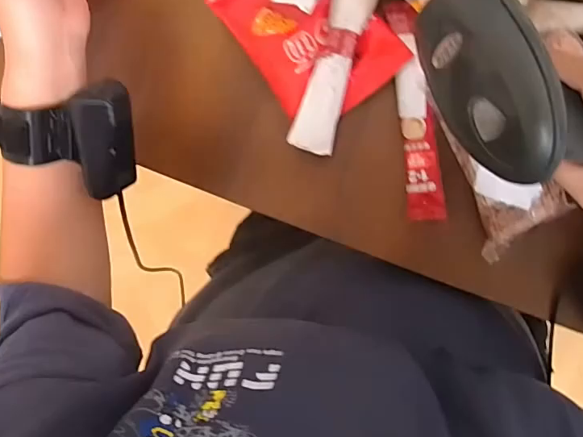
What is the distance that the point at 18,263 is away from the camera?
11.49 inches

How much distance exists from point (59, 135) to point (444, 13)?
218mm

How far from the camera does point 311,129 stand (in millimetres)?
315

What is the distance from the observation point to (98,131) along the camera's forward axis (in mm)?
254

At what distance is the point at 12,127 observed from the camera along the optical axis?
250mm

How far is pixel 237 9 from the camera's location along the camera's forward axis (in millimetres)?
327

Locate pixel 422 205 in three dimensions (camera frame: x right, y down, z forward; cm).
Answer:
(8.6, -0.8, 31.8)

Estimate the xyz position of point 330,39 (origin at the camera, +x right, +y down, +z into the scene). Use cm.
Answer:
(2.7, -11.6, 30.8)

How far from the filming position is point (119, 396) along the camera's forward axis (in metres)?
0.207

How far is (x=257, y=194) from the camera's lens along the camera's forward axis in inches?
13.50

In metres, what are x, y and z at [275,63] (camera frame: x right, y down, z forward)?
(-0.010, -0.103, 0.321)

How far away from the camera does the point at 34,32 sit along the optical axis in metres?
0.234

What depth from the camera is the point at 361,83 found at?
12.67 inches
